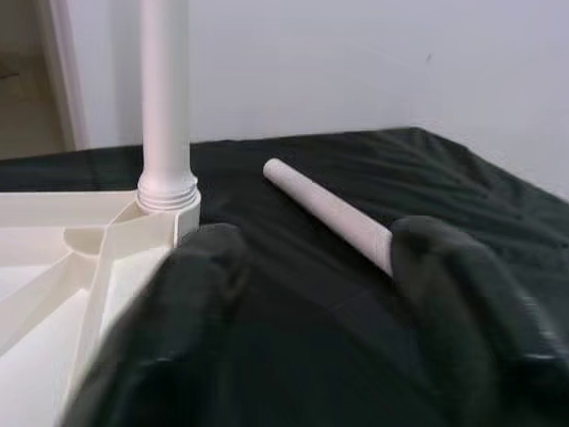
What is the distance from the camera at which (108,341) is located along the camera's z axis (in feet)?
0.209

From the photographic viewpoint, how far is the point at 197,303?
0.065 meters

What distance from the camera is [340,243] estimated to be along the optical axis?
39.1cm

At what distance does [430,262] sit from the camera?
0.259 ft

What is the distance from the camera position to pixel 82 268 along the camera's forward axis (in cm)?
29.2

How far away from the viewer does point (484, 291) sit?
66mm

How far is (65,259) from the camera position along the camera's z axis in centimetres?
28.0
